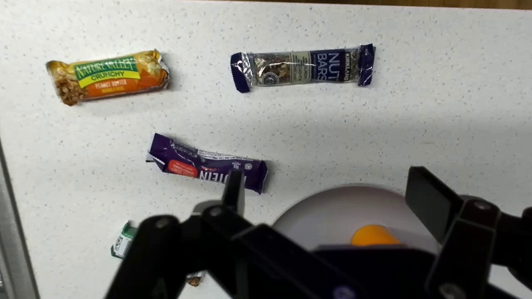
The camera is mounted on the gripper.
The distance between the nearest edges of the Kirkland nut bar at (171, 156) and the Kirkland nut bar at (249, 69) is 7.6 cm.
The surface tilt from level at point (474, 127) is 0°.
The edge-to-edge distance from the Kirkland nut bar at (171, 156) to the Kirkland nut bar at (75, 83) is 5.1 cm.
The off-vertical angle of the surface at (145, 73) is 84°.
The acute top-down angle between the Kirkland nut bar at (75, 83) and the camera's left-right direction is 10°.
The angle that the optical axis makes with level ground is 72°.
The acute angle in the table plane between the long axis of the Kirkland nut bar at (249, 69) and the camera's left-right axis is 4°.
